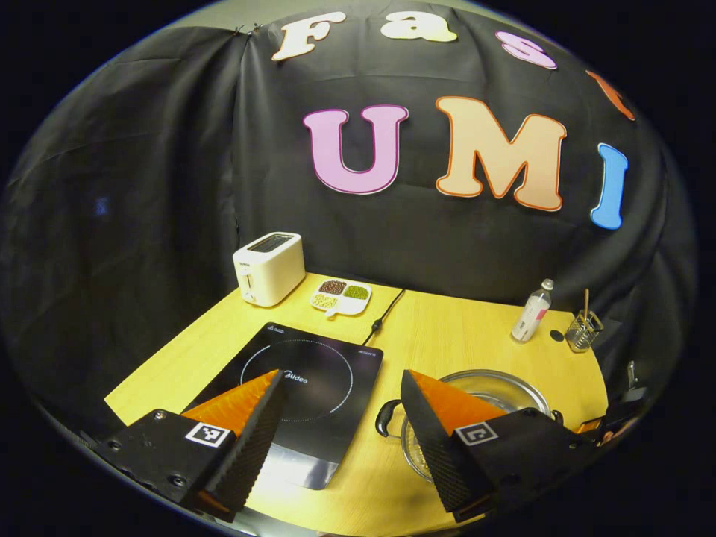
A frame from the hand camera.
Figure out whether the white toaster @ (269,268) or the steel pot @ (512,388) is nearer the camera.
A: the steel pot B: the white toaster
A

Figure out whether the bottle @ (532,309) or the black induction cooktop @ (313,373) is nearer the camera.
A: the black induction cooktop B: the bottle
A

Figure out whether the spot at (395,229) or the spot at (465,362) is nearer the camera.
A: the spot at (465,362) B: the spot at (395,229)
A

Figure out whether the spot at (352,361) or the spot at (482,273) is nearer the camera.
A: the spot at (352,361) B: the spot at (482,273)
A

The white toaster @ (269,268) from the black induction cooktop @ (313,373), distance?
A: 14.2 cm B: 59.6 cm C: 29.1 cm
C

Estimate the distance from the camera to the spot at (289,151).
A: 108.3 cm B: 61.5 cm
B

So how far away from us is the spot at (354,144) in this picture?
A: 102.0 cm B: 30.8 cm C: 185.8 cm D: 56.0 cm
D

